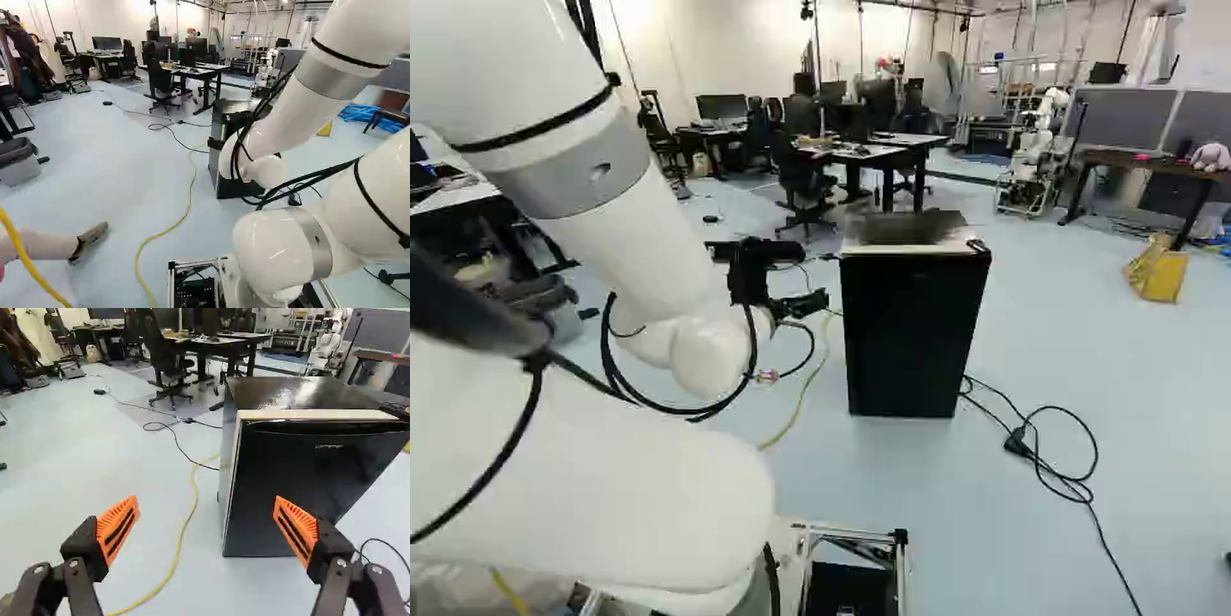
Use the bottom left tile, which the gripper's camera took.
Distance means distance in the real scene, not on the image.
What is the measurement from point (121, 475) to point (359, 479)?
4.737 feet

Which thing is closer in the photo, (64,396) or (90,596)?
(90,596)

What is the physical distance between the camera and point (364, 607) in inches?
3.70

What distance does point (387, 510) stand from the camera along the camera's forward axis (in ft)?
3.797

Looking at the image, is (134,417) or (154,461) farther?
(134,417)

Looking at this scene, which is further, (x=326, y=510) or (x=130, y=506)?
(x=326, y=510)

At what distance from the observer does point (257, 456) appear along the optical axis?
47.7 centimetres

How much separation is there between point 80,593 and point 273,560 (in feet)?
3.368

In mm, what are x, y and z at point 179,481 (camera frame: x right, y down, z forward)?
(-195, 152, 1335)

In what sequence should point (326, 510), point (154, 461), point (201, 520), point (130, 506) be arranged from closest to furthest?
point (130, 506)
point (326, 510)
point (201, 520)
point (154, 461)

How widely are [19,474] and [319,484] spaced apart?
83.43 inches

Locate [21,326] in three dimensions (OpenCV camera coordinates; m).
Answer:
(-3.877, -2.876, 3.473)

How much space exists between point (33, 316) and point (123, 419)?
4144 millimetres

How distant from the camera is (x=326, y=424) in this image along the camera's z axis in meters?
0.425

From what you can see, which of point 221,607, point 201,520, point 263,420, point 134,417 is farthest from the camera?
point 134,417

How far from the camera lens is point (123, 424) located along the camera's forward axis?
2039 millimetres

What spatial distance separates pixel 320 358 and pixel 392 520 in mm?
2450

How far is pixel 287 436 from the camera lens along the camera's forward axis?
1.417 ft

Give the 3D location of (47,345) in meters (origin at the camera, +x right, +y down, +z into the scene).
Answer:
(-3.844, -2.862, 4.122)

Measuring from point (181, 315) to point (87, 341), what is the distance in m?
3.665

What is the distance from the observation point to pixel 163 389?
9.694 feet

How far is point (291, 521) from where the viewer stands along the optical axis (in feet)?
0.474

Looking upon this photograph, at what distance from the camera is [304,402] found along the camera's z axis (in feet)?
1.709
